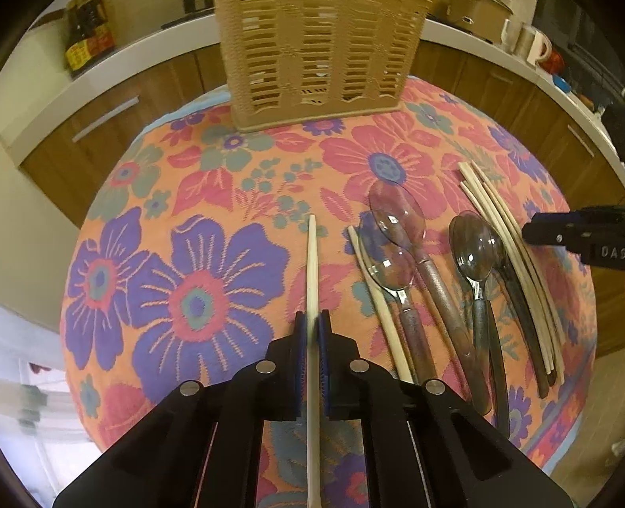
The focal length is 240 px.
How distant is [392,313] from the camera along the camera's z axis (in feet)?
0.438

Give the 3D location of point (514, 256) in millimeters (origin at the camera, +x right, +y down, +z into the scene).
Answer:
(162, 1, 146)

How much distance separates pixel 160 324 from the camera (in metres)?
0.124

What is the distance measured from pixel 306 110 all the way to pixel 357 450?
0.864 feet

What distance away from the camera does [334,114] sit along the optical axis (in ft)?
0.702

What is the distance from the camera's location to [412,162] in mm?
192

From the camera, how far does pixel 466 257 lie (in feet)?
0.450

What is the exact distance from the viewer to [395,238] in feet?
0.506

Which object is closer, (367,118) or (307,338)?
(307,338)

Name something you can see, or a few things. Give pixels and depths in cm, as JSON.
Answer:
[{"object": "tan slotted basket", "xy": [314, 56], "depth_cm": 15.3}, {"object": "floral tablecloth", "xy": [219, 275], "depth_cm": 14.0}]

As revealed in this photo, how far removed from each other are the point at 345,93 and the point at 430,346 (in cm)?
22.3

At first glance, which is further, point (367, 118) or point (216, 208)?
point (367, 118)

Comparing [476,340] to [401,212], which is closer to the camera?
[476,340]

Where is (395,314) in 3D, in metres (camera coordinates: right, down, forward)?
(0.048, 0.035, 0.133)

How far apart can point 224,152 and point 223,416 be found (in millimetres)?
196

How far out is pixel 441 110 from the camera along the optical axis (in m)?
0.250

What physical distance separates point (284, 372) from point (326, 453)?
0.070m

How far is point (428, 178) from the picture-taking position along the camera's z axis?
0.603 ft
